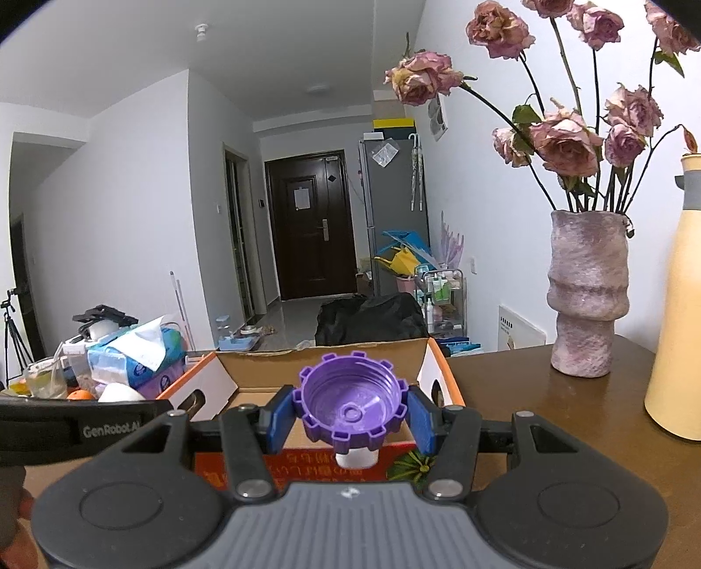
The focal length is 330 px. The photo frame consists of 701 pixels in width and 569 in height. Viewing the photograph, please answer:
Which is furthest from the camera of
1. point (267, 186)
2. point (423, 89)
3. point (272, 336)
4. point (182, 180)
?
point (267, 186)

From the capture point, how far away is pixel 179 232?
2.373 m

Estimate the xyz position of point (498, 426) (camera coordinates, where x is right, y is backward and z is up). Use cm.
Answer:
(4.6, -9.1, -3.5)

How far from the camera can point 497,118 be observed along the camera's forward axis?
1041 millimetres

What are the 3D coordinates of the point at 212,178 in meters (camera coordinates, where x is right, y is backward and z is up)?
(-1.334, -2.726, 1.313)

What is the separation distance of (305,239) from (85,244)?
114.47 inches

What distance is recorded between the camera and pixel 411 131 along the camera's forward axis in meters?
2.608

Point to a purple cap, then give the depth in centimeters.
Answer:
[351, 403], 14.2 centimeters

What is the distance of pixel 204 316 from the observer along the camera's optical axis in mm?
2558

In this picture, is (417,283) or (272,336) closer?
(417,283)

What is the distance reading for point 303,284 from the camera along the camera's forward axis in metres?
4.629

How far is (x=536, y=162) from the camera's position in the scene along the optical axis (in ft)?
2.789

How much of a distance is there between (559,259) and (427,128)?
2.283 m

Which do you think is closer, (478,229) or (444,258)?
(478,229)

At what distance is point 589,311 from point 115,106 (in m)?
3.718

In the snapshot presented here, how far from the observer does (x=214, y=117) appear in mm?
2646

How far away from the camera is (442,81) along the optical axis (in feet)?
0.801

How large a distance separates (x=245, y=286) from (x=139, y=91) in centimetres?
249.5
